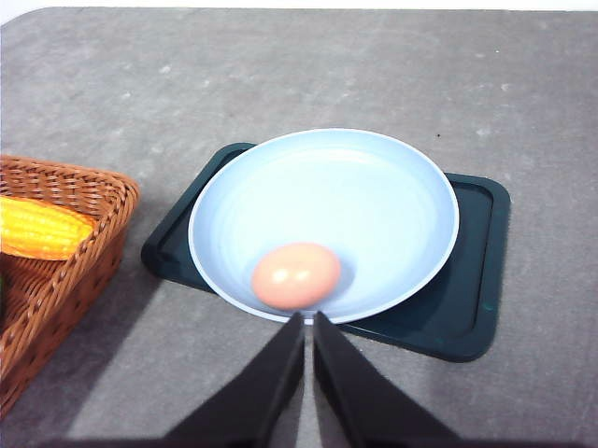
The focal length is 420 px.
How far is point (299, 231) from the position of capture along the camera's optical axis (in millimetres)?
337

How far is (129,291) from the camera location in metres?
0.325

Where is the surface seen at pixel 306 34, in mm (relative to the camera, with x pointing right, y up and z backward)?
(-2, 266, -595)

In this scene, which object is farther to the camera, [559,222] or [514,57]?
[514,57]

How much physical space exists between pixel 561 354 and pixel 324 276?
14.9 cm

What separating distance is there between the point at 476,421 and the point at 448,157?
0.230 metres

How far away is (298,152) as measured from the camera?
380 millimetres

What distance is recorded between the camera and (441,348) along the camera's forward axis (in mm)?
258

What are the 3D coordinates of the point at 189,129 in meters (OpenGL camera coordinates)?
(-0.130, 0.104, -0.467)

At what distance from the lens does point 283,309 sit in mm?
266

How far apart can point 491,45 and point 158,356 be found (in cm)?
49.9

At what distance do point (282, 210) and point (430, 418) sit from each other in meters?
0.288

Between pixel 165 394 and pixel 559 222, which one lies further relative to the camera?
pixel 559 222

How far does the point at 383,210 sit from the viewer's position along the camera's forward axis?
336 mm

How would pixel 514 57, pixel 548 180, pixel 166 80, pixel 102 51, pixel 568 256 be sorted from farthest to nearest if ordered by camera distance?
pixel 102 51 → pixel 166 80 → pixel 514 57 → pixel 548 180 → pixel 568 256

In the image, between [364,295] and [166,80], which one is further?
[166,80]

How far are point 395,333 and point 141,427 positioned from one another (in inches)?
6.48

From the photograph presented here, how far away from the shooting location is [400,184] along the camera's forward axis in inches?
13.62

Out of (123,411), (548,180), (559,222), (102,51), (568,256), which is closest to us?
(123,411)

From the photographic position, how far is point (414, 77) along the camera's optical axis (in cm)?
48.6

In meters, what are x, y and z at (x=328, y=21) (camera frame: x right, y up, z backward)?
(0.031, 0.294, -0.616)

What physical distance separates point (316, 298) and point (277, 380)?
18.2 cm

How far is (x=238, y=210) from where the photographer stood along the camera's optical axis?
1.154 ft
